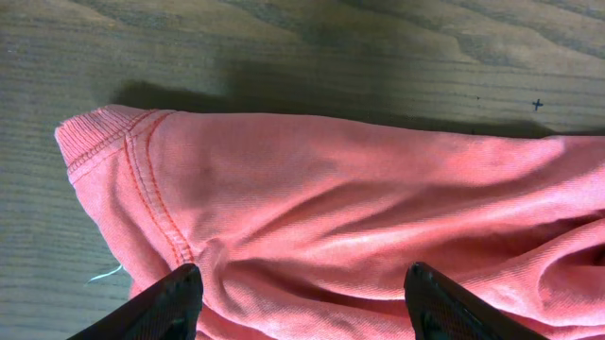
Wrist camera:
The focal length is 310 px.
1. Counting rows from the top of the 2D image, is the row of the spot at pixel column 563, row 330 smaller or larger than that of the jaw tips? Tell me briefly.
The row number is larger for the spot at pixel column 563, row 330.
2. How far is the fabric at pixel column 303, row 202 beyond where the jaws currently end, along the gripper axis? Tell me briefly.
5.3 centimetres more.
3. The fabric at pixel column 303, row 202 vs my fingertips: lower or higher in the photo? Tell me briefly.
The fabric at pixel column 303, row 202 is higher in the photo.
